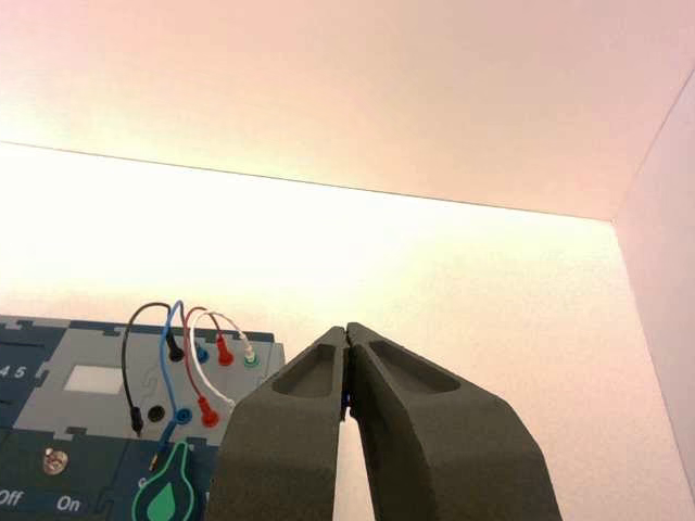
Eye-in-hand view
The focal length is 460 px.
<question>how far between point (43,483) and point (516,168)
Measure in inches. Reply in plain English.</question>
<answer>Close to 24.9 inches.</answer>
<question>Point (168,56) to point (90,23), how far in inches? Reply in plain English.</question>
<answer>About 4.6 inches, straight-line.</answer>
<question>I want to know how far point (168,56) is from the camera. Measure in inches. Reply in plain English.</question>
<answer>Somewhere near 24.7 inches.</answer>
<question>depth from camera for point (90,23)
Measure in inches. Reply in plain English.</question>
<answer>Point (90,23) sits about 24.2 inches away.</answer>
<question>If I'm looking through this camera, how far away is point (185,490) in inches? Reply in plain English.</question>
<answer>That's 13.0 inches.</answer>
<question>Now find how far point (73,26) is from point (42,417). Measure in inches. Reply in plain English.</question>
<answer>I'd say 21.5 inches.</answer>
